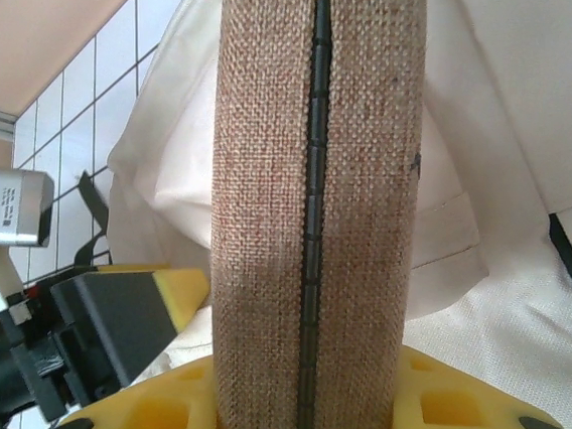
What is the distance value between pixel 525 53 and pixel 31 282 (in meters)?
0.633

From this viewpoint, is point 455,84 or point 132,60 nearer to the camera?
point 455,84

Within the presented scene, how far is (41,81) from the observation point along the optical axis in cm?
66.0

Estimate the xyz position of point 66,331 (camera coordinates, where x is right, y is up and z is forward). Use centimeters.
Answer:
(-10.7, -5.7, 19.3)

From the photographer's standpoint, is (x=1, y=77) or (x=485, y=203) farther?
(x=1, y=77)

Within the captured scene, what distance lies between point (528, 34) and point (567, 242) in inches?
4.02

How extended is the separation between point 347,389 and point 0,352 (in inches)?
8.50

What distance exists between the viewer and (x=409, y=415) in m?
0.063

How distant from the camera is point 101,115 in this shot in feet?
1.607

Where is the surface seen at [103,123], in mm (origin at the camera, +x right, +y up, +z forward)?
(-220, 110, 485)

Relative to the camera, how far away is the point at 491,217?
0.190 metres

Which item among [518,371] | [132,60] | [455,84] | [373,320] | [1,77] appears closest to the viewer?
[373,320]

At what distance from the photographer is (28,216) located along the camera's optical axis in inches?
8.69

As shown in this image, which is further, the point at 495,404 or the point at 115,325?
the point at 115,325

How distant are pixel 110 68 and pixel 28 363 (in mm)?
401

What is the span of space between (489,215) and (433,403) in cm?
14.8

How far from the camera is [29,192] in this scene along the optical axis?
22.3 centimetres

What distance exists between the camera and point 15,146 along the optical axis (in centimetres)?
69.6

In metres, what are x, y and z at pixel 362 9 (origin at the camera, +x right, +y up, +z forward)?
(0.010, 0.028, 0.054)

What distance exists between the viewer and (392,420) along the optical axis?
66 millimetres

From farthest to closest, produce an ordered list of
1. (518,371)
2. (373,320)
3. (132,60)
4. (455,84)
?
(132,60) > (455,84) > (518,371) > (373,320)

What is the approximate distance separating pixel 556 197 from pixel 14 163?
78.2 centimetres

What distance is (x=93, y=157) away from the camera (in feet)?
1.603
